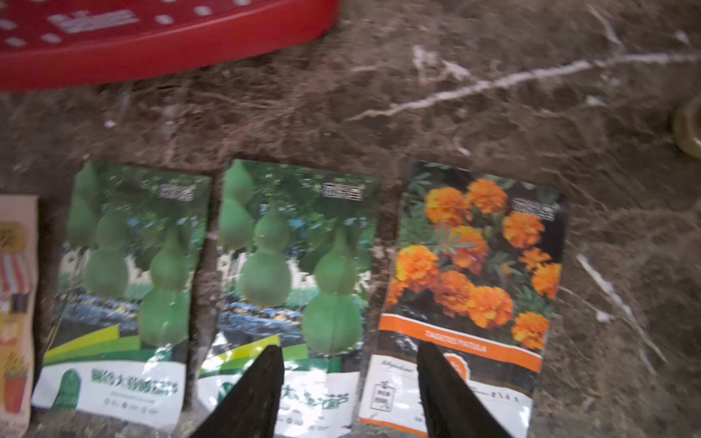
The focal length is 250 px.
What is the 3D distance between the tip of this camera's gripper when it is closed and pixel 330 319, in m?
0.08

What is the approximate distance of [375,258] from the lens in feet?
0.58

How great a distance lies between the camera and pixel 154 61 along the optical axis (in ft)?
0.55

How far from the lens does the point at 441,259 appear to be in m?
0.17

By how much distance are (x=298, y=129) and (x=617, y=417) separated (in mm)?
289

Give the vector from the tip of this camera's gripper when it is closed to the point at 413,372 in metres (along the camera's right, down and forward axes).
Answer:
(0.044, 0.049, 0.073)

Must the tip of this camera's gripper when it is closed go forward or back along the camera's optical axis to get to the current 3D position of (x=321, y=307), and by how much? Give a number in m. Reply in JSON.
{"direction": "forward", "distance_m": 0.075}

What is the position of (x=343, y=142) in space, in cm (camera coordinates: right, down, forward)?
(-0.4, -5.2, 18.2)

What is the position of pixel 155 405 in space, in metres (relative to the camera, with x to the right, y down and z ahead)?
(-0.143, 0.129, 0.181)

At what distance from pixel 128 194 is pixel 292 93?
0.477 feet

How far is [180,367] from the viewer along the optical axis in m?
0.18

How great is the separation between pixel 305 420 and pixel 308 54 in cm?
24.6

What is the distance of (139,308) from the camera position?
0.609 feet

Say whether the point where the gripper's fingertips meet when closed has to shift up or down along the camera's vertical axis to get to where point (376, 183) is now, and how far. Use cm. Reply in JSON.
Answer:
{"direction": "up", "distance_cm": 7.4}

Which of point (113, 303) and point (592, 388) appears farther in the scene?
point (113, 303)

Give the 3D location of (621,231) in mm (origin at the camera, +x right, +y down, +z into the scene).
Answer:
(188, 9, 168)

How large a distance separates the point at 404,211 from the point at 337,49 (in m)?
0.12

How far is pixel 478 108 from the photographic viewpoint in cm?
17.7

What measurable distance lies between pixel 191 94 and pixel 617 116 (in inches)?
12.26

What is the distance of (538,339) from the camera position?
0.538 feet

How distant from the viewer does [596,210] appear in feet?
0.56

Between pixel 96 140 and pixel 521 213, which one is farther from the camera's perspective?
pixel 96 140

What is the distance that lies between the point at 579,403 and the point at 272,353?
0.701ft

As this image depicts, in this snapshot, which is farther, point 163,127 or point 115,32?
point 163,127

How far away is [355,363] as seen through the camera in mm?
169
